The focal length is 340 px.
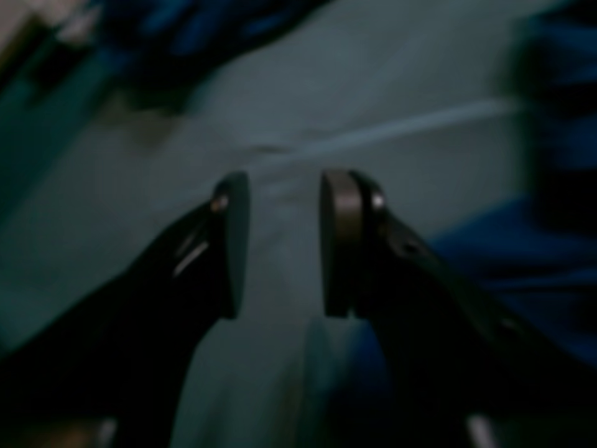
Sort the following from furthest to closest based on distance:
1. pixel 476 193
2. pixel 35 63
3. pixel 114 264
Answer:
pixel 35 63 > pixel 114 264 > pixel 476 193

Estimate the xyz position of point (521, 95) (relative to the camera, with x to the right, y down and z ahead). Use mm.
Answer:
(99, -57, 150)

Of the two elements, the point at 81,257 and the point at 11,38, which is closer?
the point at 81,257

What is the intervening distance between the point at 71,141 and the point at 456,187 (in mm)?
257

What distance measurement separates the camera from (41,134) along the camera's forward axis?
25.7 centimetres

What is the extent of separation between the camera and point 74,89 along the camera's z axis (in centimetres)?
26.0

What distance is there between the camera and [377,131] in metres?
0.17

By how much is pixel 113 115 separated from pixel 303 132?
146 millimetres

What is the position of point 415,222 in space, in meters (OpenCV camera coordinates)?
(0.053, -0.001, 0.153)

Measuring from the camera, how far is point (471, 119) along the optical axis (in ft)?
0.51

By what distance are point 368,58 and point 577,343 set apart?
0.16 m

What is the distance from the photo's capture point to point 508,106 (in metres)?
0.15

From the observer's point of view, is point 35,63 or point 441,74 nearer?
point 441,74

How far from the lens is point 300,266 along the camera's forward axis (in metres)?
0.17

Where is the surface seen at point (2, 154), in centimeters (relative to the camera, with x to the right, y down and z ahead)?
(-23.8, -5.6, 26.7)

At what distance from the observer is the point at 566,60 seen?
138 millimetres

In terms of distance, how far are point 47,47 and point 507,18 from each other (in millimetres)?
345

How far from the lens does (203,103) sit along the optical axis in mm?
215

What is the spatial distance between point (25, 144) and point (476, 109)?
0.31 metres

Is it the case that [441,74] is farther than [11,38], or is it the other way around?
[11,38]

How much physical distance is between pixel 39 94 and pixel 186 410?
27.4 cm

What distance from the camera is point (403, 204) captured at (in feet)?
0.52

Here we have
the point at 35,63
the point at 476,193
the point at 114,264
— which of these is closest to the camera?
the point at 476,193
